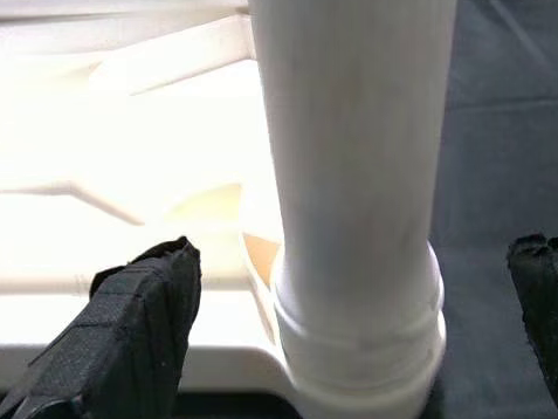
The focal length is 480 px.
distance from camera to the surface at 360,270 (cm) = 10.7
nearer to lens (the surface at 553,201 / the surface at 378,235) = surface at 378,235
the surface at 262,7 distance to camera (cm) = 7.9
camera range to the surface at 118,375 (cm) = 6.7
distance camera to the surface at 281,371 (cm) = 14.2
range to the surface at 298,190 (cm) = 9.7
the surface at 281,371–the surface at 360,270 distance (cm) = 5.3
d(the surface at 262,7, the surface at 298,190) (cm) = 3.6
